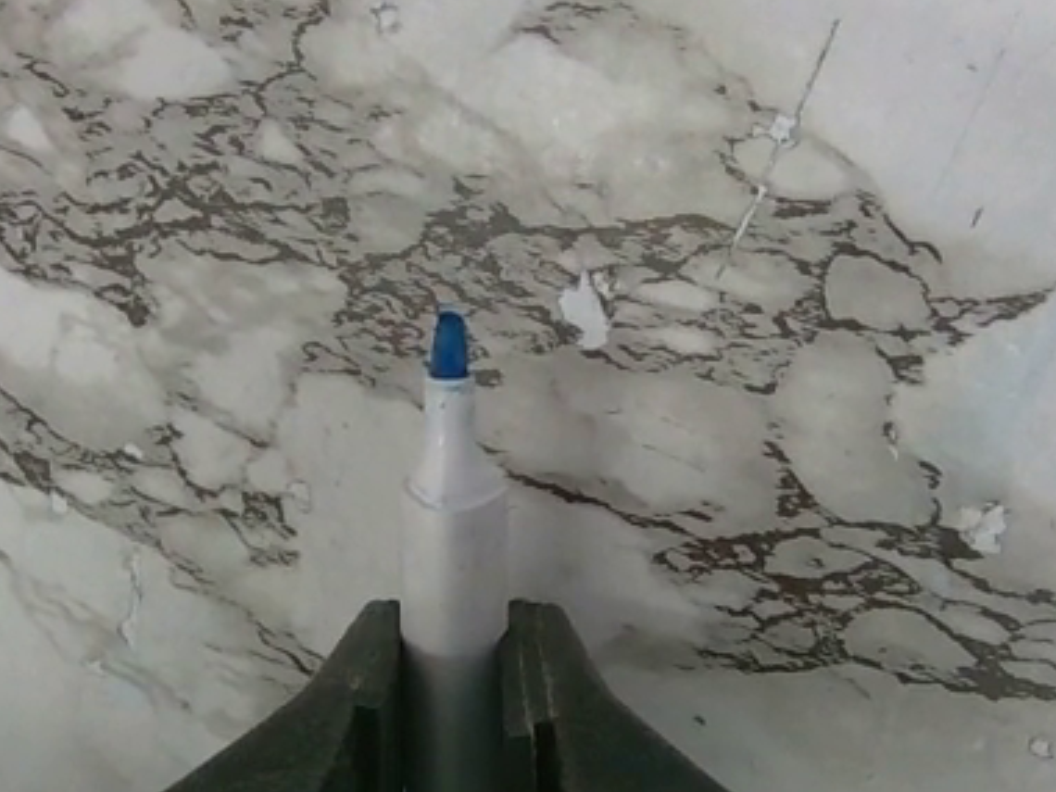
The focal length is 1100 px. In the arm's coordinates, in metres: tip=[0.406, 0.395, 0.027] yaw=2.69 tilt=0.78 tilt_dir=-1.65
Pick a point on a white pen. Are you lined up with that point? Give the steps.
White pen: pixel (457, 496)
Where the gripper would land if it went straight down: (480, 610)
Gap right in the picture: about 0.007 m (as if seen from straight overhead; perspective puts the point's pixel left of the landing spot)
Gap up in the picture: about 0.021 m
Picture right, in the arm's axes = (cos(yaw), sin(yaw)) = (cos(2.69), sin(2.69)) = (-0.900, 0.436)
Picture up, in the arm's axes = (-sin(yaw), cos(yaw)) = (-0.436, -0.900)
Move = gap right * picture right + gap up * picture up = 0.007 * (-0.900, 0.436) + 0.021 * (-0.436, -0.900) = (-0.015, -0.016) m
Target = tip + move = (0.406, 0.395) + (-0.015, -0.016) = (0.391, 0.379) m
Length of the move = sqrt((-0.015)^2 + (-0.016)^2) = 0.022 m
Lined up (within 0.02 m)? 0.022 >= 0.02, so no
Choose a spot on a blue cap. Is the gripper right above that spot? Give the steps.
Blue cap: pixel (448, 365)
Where the gripper would land if it went straight down: (480, 610)
Gap right in the picture: about 0.005 m (as if seen from straight overhead; perspective puts the point's pixel left of the landing spot)
Gap up in the picture: about 0.036 m
Picture right, in the arm's axes = (cos(yaw), sin(yaw)) = (cos(2.69), sin(2.69)) = (-0.900, 0.436)
Picture up, in the arm's axes = (-sin(yaw), cos(yaw)) = (-0.436, -0.900)
Move = gap right * picture right + gap up * picture up = 0.005 * (-0.900, 0.436) + 0.036 * (-0.436, -0.900) = (-0.020, -0.030) m
Target = tip + move = (0.406, 0.395) + (-0.020, -0.030) = (0.386, 0.365) m
Length of the move = sqrt((-0.020)^2 + (-0.030)^2) = 0.036 m
Lined up (within 0.02 m)? 0.036 >= 0.02, so no
